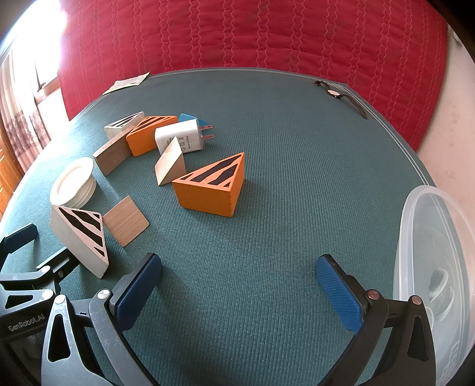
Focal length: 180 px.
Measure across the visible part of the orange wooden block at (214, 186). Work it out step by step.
True span ≈ 3.8 cm
Opposite edges: (207, 166), (226, 216)
Apparent span = √((226 - 207)² + (216 - 166)²) = 53 px
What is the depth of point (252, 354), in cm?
7.8
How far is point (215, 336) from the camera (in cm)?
8.5
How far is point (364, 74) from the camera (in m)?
0.379
